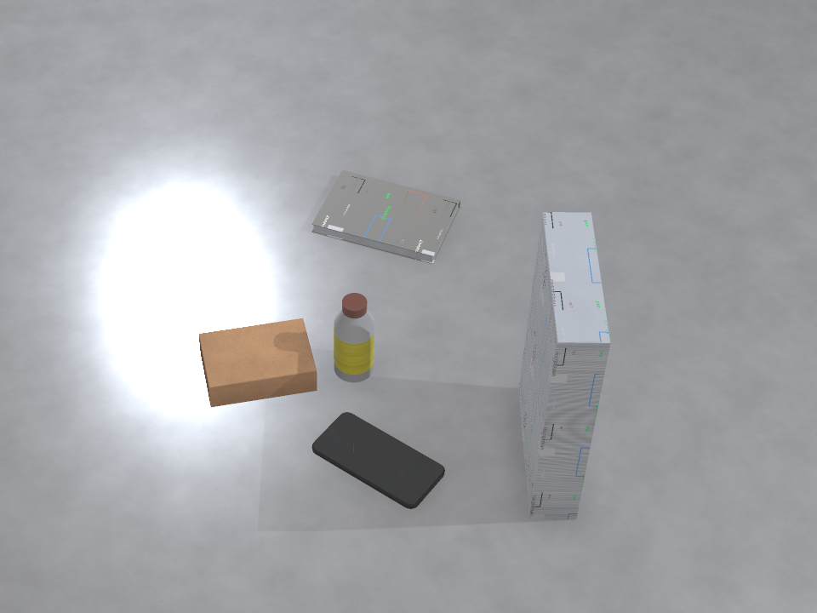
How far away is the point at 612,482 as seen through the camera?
178.3cm

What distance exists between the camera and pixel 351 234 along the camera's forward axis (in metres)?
2.035

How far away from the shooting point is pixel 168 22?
7.783 ft

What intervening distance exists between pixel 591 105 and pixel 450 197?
1.031 feet

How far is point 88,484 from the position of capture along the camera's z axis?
5.758ft

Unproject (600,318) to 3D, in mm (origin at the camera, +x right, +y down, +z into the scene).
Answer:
(195, 13, 1547)

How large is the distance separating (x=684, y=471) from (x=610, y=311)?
0.266m

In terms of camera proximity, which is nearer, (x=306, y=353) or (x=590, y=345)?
(x=590, y=345)

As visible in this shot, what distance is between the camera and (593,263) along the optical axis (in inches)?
63.09

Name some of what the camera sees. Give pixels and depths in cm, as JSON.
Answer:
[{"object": "phone", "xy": [379, 460], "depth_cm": 178.3}, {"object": "book", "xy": [386, 216], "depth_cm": 206.2}]

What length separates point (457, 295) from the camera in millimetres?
1984

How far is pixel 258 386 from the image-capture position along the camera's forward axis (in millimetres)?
1832

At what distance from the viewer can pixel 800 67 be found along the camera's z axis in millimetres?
2348

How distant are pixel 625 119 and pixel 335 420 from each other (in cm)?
71.8

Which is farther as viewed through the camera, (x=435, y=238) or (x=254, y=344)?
(x=435, y=238)

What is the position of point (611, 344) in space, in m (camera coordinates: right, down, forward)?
(0.258, 0.048, 1.934)

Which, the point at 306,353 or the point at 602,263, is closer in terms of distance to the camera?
the point at 306,353

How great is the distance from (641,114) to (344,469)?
795mm
